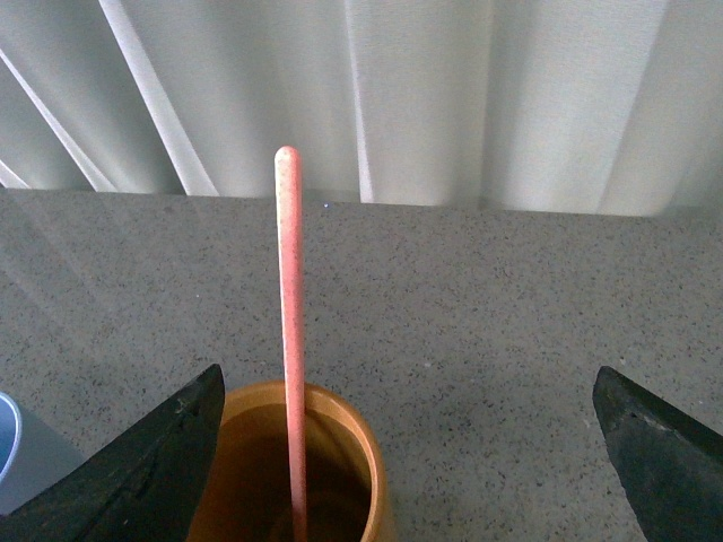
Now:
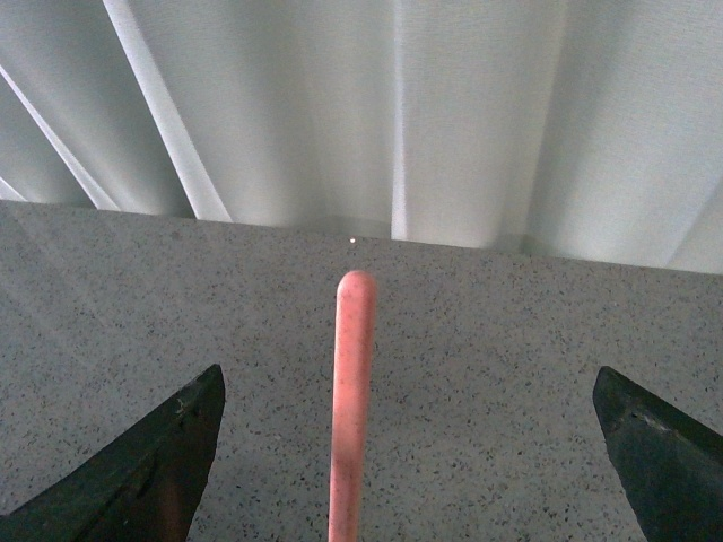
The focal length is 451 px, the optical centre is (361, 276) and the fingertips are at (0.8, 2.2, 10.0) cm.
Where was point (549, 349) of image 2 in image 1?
[493, 282]
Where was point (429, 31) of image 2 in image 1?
[374, 13]
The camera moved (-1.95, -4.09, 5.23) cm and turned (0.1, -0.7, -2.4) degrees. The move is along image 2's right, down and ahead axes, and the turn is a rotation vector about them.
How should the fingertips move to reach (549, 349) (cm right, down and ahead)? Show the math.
Same point in image 1: (493, 282)
Lens distortion: small
Corrected for the turn = (493, 282) rotated by (-0.1, 0.7, 2.4) degrees = (499, 288)
Shift in y = 288 - 349 = -61 px
Pixels from centre = 288 - 276 = 12 px
Depth = (focal length * move down - pixels from centre * move ahead) / shift = (451 * (-4.09) - 12 * 5.23) / (-61) = (-1844.59 - 62.76) / (-61) = -1907.35 / (-61) = 31.3 cm
Right of the camera ~ 13.2 cm
Down from the camera ~ 5.1 cm
Offset = (right, down, depth) - fingertips = (13.2, 5.1, 31.3) - (0.8, 2.2, 10.0) = (12.4, 2.9, 21.3) cm
Between the fingers? no
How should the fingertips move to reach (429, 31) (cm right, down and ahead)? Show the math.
Same point in image 1: (374, 13)
Lens distortion: small
Corrected for the turn = (374, 13) rotated by (-0.1, 0.7, 2.4) degrees = (390, 15)
Shift in x = 390 - 429 = -39 px
Pixels from centre = 390 - 361 = 29 px
Depth = (focal length * move right - pixels from centre * move ahead) / shift = (451 * (-1.95) - 29 * 5.23) / (-39) = (-879.45 - 151.67) / (-39) = -1031.12 / (-39) = 26.4 cm
Right of the camera ~ 4.1 cm
Down from the camera ~ -14.5 cm
Offset = (right, down, depth) - fingertips = (4.1, -14.5, 26.4) - (0.8, 2.2, 10.0) = (3.3, -16.7, 16.4) cm
Between the fingers? no
